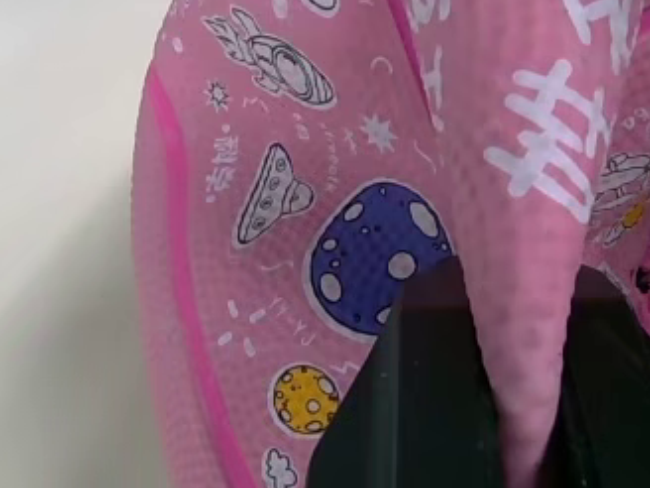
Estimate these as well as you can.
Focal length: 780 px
**Question:** In three-dimensional space, how far apart are the ball near (440, 24) and the point at (500, 96)? Measure in centimetres. A rough figure will do.
**Answer:** 1 cm.

**Question:** I want to know how far the point at (232, 72) is from the camera.
(a) 26 cm
(b) 13 cm
(c) 6 cm
(d) 52 cm
**Answer:** (b) 13 cm

**Question:** So which is further, the ball near (440, 24) or the point at (201, 197)?
(a) the ball near (440, 24)
(b) the point at (201, 197)
**Answer:** (b) the point at (201, 197)

**Question:** Please report the distance between the lens and the point at (464, 185).
(a) 10 cm
(b) 7 cm
**Answer:** (b) 7 cm

**Question:** What distance separates the point at (316, 78) from the point at (201, 197)?
(a) 21 cm
(b) 3 cm
(c) 6 cm
(d) 11 cm
**Answer:** (b) 3 cm

